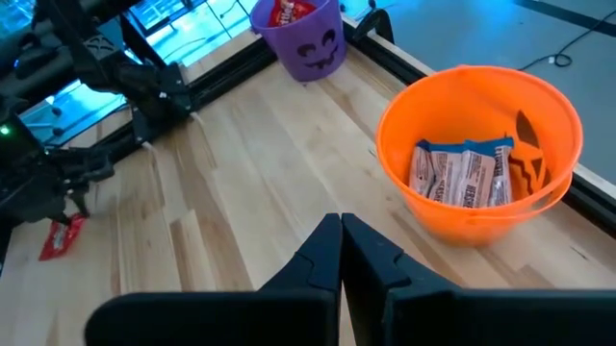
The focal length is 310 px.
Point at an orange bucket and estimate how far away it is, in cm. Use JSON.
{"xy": [474, 102], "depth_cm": 30.2}
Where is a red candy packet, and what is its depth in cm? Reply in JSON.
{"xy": [63, 234], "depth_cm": 52.1}
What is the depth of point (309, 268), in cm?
6.6
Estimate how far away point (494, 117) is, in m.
0.304
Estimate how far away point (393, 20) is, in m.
2.049
